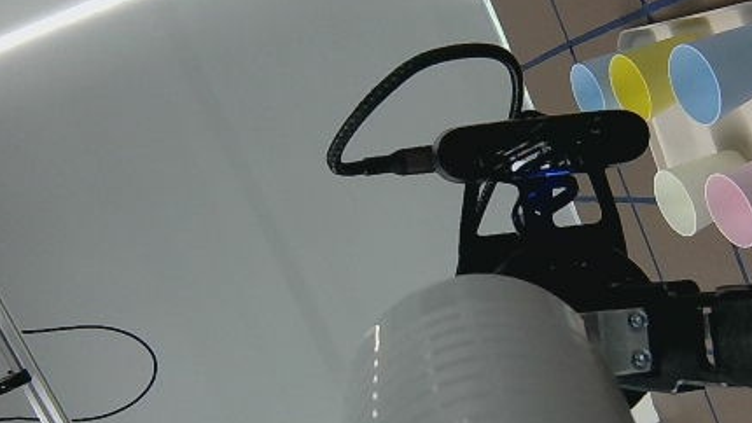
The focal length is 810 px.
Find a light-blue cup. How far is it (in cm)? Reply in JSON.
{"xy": [717, 70], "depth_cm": 69.7}
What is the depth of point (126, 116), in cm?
170.2
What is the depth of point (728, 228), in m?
0.807
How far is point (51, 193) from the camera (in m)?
1.704
